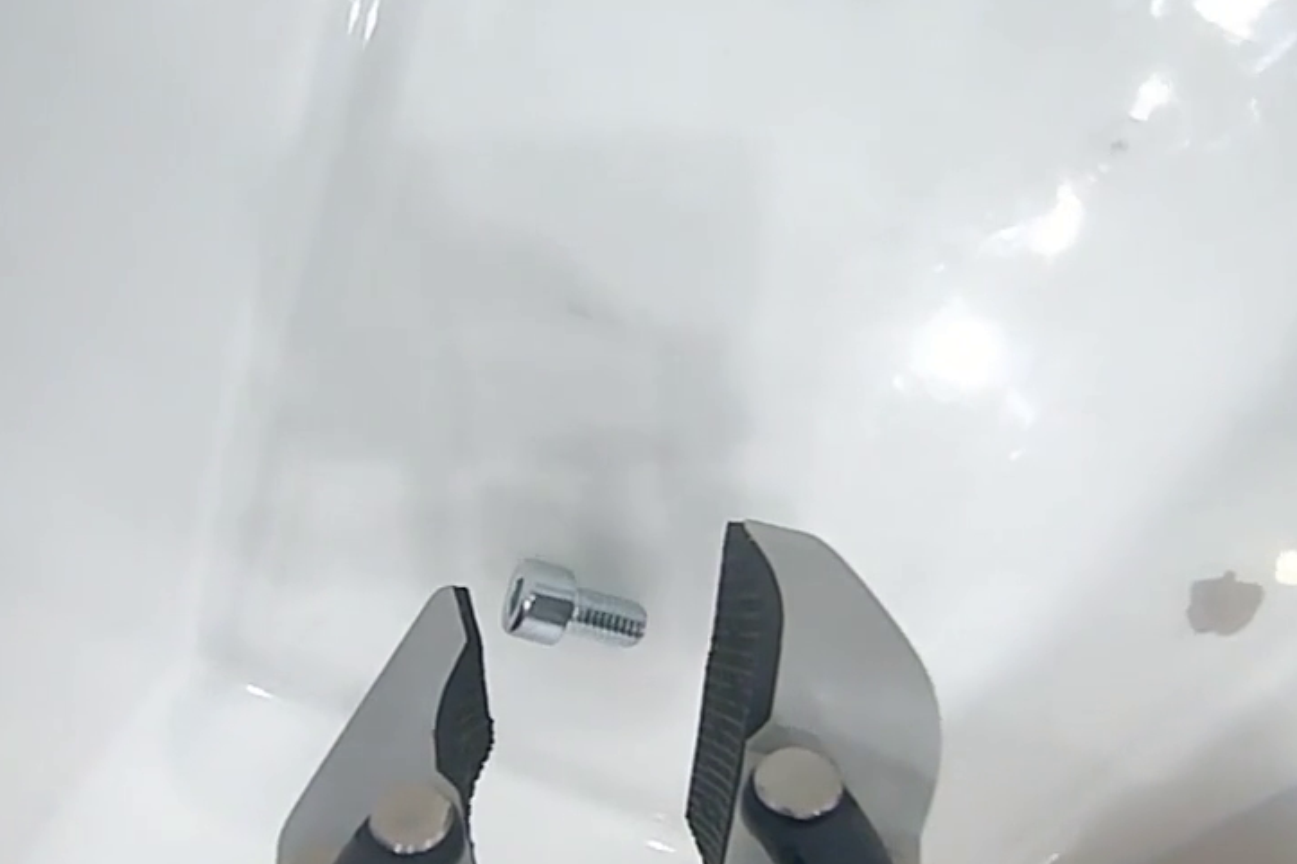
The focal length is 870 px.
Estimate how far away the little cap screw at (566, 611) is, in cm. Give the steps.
Real size ≈ 2.5 cm
Opposite edges: (508, 592), (644, 637)
Apparent size = √((644 - 508)² + (637 - 592)²) = 143 px
Distance from the camera = focal length × real size / apparent size = 870 × 2.5 / 143 = 15.2 cm
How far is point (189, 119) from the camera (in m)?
0.106
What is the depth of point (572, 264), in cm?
11.6
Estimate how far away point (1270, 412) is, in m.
0.122
